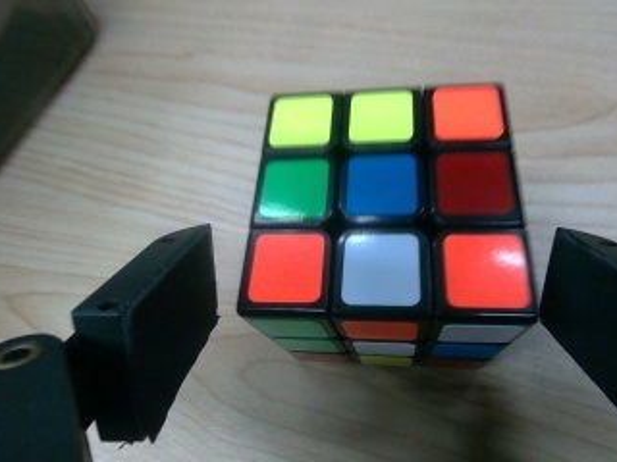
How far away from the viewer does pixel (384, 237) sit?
6.9 centimeters

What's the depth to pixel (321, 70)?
18.3 centimeters

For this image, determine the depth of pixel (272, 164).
8.2 centimeters

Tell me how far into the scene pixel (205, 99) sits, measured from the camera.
18.9 centimeters

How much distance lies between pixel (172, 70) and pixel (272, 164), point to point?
14.7 centimeters

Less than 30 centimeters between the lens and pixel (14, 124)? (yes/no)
yes

